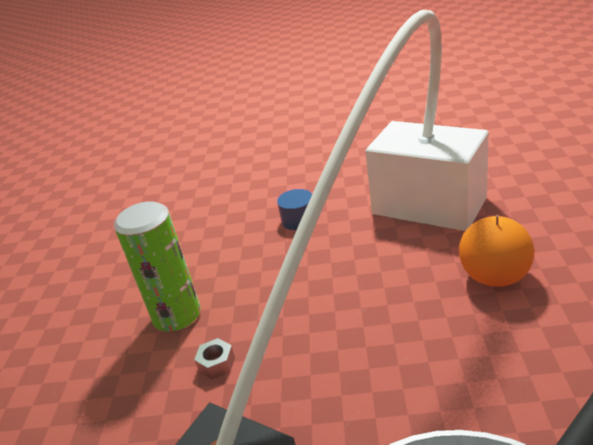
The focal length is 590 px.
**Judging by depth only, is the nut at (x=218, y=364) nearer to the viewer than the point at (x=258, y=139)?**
yes

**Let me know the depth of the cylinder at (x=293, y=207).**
about 0.723 meters

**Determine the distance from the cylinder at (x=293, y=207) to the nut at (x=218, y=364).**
about 0.239 meters

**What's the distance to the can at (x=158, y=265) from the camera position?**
about 0.568 meters

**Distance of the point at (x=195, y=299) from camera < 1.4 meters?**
yes

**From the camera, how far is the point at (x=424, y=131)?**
about 0.676 meters

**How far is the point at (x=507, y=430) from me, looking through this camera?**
about 0.464 meters

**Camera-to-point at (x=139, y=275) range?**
about 0.576 meters

